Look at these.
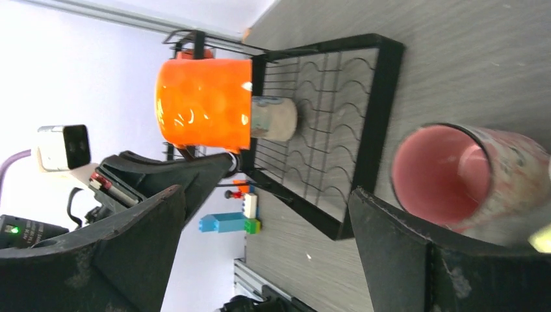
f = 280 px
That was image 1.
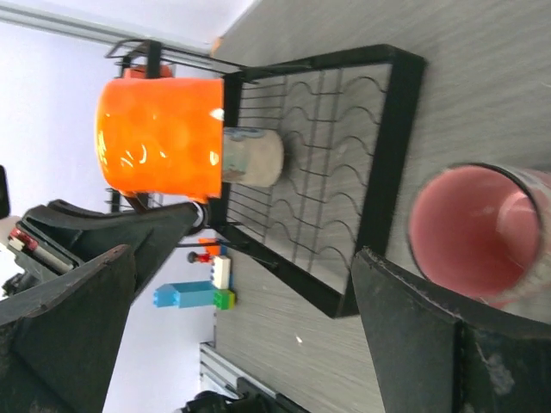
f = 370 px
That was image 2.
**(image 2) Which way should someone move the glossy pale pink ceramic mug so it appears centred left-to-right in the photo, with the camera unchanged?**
Left

